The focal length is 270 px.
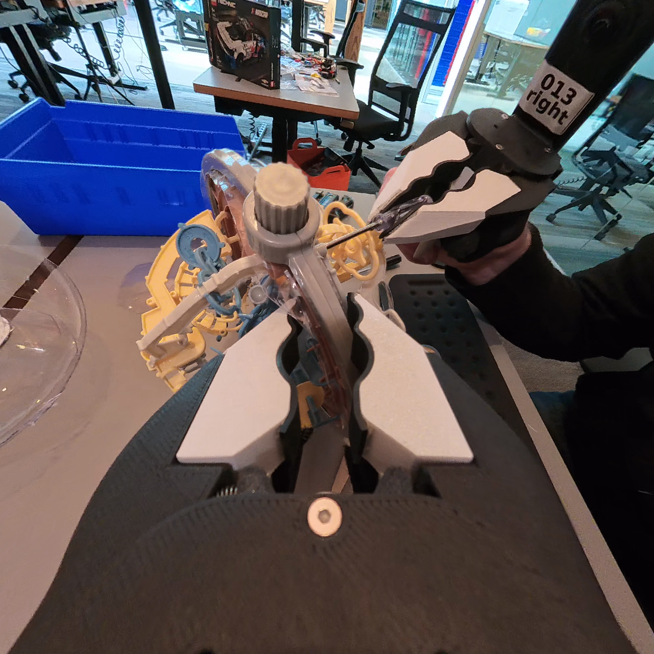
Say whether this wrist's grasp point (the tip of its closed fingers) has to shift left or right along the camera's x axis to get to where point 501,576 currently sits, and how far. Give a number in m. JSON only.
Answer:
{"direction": "right", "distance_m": 0.027}

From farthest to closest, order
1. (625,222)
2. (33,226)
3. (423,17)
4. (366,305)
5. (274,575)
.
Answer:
1. (625,222)
2. (423,17)
3. (33,226)
4. (366,305)
5. (274,575)

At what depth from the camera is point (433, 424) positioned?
0.07 metres

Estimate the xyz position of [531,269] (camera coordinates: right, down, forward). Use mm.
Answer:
(221, -62, 296)

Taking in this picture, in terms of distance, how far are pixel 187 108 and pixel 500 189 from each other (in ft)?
12.17

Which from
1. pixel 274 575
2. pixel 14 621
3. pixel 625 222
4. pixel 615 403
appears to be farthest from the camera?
pixel 625 222

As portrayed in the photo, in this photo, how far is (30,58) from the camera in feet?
6.26

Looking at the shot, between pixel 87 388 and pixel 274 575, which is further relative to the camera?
pixel 87 388

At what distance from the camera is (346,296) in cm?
13.1

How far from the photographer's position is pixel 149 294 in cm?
34.0

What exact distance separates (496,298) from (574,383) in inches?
56.37

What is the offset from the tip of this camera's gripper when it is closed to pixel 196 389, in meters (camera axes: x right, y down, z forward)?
(-0.038, 0.034, -0.072)

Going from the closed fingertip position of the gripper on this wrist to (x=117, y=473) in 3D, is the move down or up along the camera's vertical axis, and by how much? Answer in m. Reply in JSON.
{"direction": "down", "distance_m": 0.047}

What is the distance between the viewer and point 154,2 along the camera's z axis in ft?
12.84

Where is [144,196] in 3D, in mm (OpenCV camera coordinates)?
(-235, -168, 355)

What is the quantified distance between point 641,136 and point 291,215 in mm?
3097

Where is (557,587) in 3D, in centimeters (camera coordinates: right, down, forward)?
(3.7, 4.2, 4.4)

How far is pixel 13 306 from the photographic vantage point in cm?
30.5

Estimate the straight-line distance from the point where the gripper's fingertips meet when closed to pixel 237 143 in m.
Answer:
0.49

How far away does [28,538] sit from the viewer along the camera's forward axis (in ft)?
0.64

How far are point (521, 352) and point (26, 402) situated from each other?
170.8 cm

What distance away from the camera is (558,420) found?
44.0 centimetres

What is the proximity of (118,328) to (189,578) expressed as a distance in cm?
34.0

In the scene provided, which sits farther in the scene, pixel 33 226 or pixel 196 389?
pixel 33 226

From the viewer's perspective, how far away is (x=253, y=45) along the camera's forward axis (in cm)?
123.1

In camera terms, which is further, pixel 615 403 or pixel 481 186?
pixel 615 403

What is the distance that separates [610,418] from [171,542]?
474 millimetres
